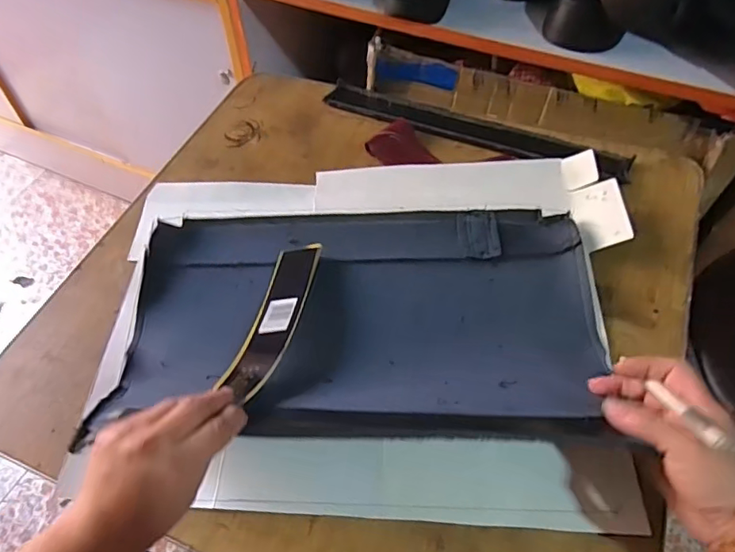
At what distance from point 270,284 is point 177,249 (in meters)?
0.110

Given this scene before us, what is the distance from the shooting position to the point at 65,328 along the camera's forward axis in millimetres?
512

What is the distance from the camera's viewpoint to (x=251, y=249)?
0.555 metres

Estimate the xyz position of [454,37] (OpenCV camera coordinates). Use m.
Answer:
(0.103, -0.287, 0.690)

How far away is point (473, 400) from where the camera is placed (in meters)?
0.417

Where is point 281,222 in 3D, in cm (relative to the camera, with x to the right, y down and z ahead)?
(-9.3, -5.4, 56.0)

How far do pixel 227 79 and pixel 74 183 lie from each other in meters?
0.791

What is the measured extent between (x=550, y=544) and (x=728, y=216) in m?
0.498

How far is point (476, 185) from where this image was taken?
0.638 meters

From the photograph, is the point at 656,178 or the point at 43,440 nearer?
the point at 43,440

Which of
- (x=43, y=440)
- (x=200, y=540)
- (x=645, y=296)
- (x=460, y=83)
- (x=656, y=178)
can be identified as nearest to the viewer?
(x=200, y=540)

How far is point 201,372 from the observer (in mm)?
466

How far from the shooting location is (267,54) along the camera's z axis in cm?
86.7

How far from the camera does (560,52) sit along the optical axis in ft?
2.170

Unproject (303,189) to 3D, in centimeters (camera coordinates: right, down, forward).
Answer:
(-7.7, -9.9, 62.8)

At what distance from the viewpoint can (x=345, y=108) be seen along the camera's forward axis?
2.393 feet

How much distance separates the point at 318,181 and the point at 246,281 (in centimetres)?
16.6

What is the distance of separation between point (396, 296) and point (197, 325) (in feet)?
0.654

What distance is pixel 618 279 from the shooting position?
55.2 cm

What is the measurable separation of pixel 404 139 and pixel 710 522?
50.2 centimetres

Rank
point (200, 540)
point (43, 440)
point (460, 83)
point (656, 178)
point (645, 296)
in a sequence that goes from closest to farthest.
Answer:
point (200, 540), point (43, 440), point (645, 296), point (656, 178), point (460, 83)

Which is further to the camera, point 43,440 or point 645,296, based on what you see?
point 645,296
